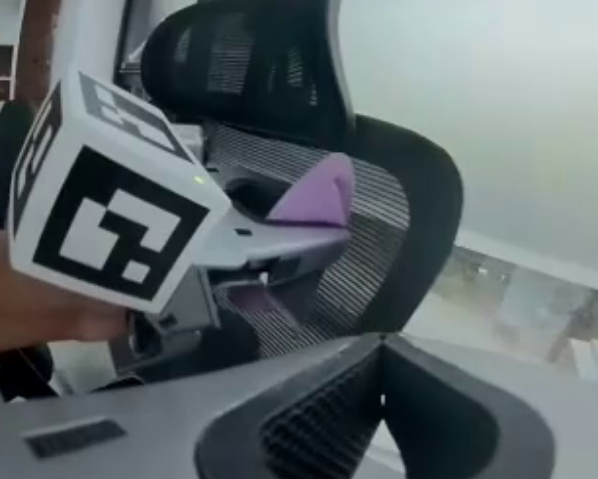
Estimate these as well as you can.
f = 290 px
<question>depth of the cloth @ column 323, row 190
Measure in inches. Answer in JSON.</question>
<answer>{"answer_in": 7.9}</answer>
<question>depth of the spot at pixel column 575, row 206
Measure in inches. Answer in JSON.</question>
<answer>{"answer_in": 18.3}</answer>
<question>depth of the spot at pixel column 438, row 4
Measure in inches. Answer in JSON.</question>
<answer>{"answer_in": 20.6}</answer>
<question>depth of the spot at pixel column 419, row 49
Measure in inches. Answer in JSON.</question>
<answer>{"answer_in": 23.4}</answer>
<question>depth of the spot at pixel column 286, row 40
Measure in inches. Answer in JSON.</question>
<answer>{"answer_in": 10.5}</answer>
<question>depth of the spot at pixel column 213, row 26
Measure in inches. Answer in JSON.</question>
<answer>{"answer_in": 12.8}</answer>
